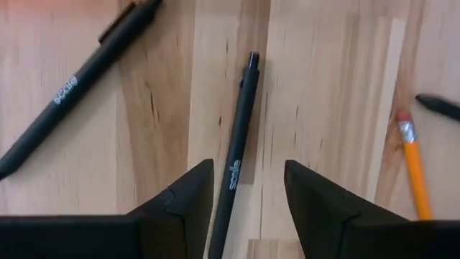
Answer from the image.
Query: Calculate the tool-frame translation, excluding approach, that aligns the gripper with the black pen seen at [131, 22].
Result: I'd say 6.6 centimetres to the left and 6.8 centimetres up.
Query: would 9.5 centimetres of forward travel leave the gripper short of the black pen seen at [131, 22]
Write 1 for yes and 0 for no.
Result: 0
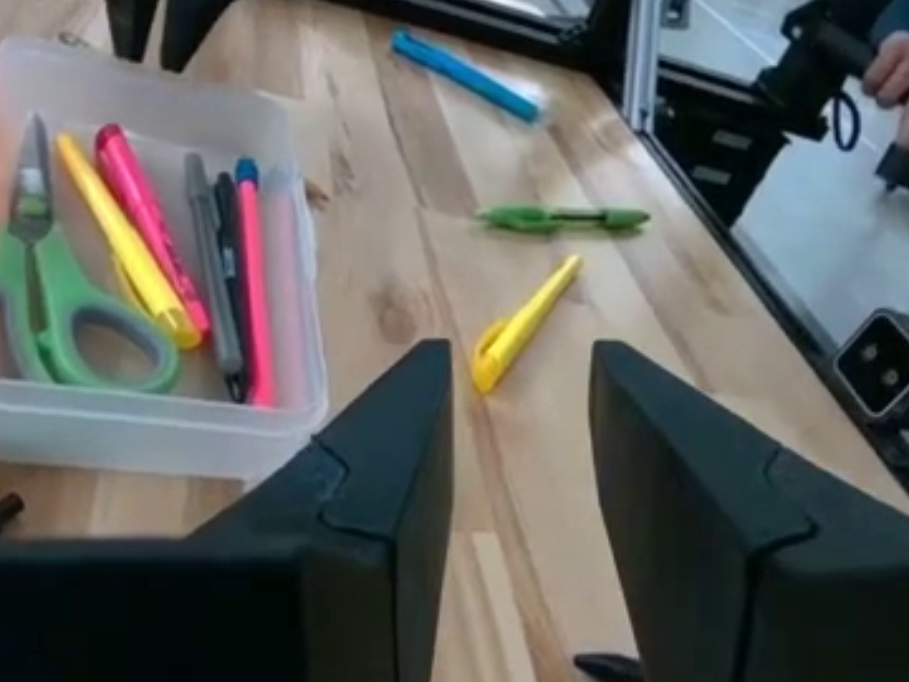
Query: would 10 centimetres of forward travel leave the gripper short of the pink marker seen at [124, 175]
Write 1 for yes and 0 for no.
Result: 1
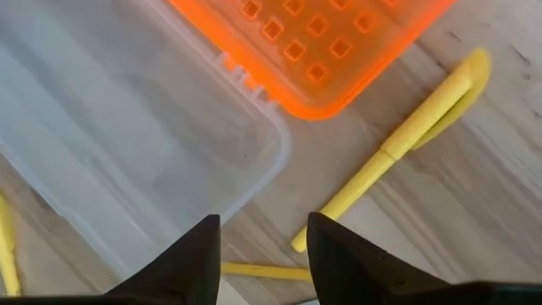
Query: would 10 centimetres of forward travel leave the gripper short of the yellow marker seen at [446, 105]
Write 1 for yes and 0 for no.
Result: 0
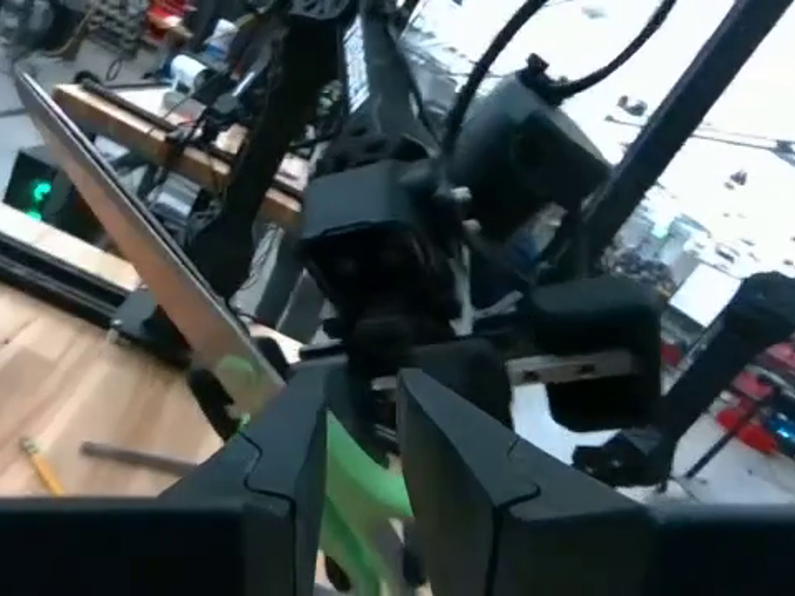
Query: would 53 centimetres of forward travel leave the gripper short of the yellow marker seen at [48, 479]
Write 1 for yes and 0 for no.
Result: 0
